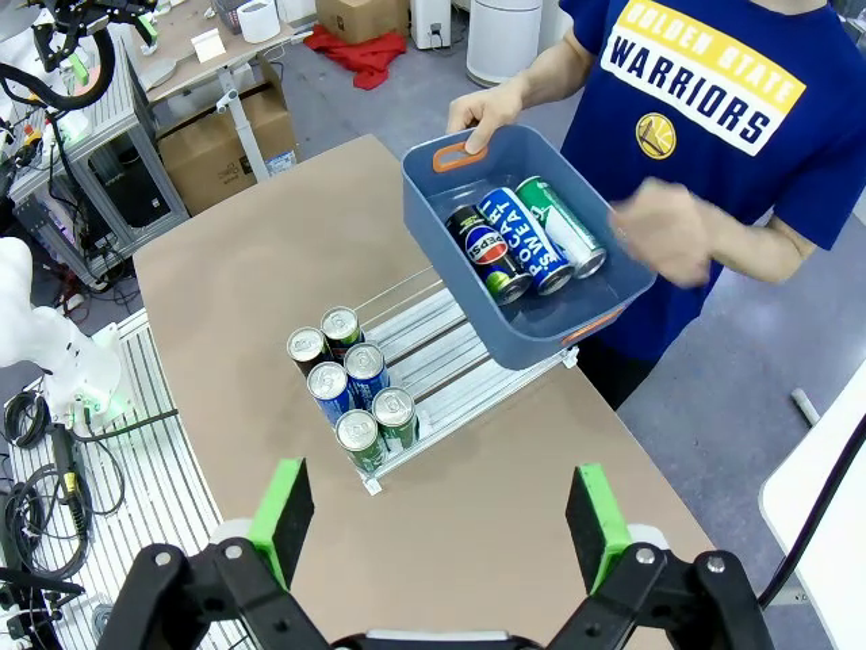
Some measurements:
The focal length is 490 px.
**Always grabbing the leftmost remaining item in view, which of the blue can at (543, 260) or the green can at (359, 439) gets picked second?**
the blue can

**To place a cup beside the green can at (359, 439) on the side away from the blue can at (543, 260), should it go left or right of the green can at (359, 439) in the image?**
left

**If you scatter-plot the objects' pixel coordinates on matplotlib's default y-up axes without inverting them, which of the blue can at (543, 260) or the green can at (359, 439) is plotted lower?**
the blue can

